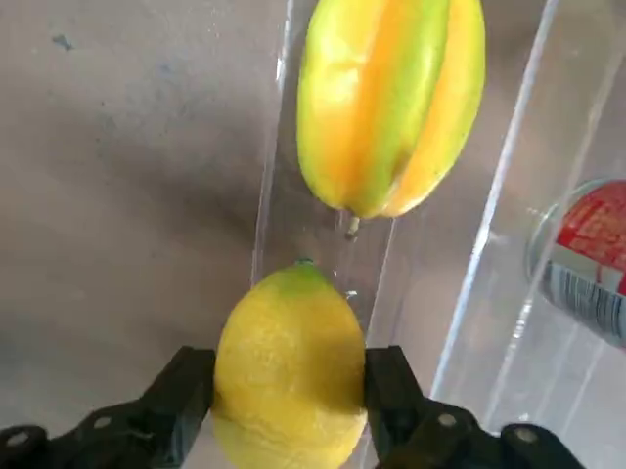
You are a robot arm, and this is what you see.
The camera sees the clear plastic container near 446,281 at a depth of 22.7 cm.
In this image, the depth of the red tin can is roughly 11.3 cm.
